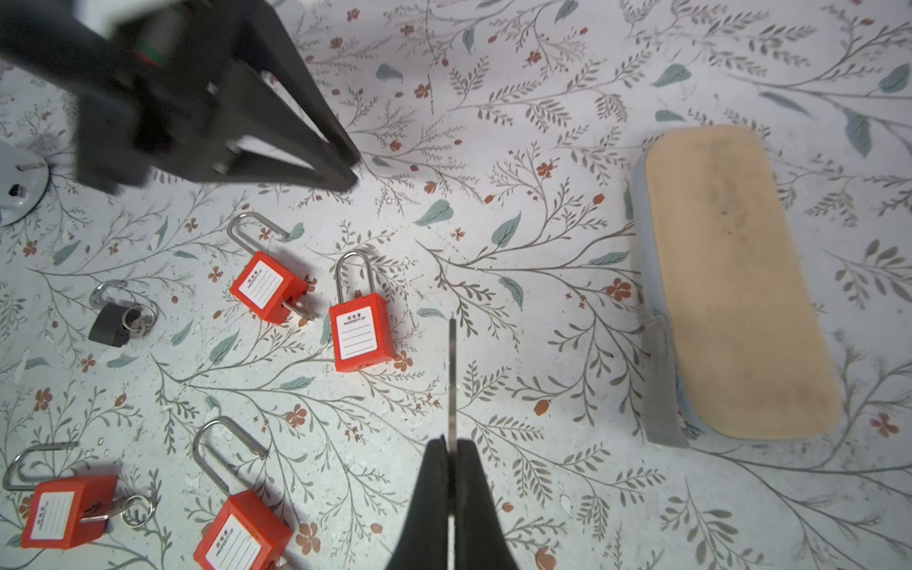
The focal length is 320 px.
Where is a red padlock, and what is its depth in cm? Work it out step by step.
Position in the image: (359, 319)
Edges: (329, 315), (386, 305)
Size in the image = √((386 − 329)² + (315 − 305)²) = 58 px
Physical size ≈ 4.2 cm
Depth = focal length × physical size ÷ size in the image = 320 × 4.2 ÷ 58 = 23.2 cm
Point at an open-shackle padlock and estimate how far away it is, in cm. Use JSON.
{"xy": [74, 503], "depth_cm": 22.5}
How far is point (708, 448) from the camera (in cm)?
19.1
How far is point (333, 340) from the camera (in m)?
0.231
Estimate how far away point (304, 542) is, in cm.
21.4
